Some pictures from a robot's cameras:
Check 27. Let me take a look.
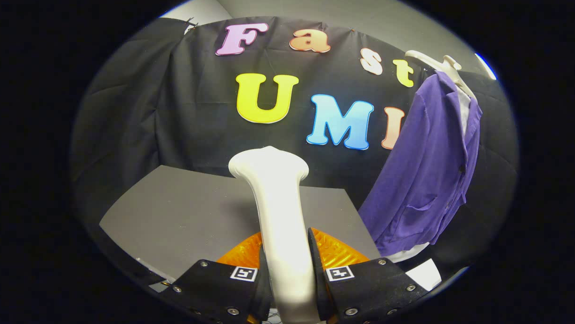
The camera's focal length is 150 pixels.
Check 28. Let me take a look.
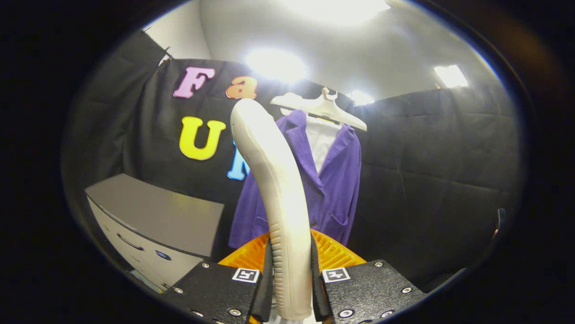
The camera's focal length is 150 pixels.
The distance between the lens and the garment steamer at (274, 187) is 11.0 cm.
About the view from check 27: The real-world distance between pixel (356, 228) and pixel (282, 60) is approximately 84.4 cm.
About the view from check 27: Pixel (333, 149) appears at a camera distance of 79.9 cm.
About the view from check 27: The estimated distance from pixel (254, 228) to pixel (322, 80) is 78.3 cm.
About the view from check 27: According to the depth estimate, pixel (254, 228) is 22.8 cm from the camera.
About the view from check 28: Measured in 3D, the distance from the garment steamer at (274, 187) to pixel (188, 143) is 87.3 cm.
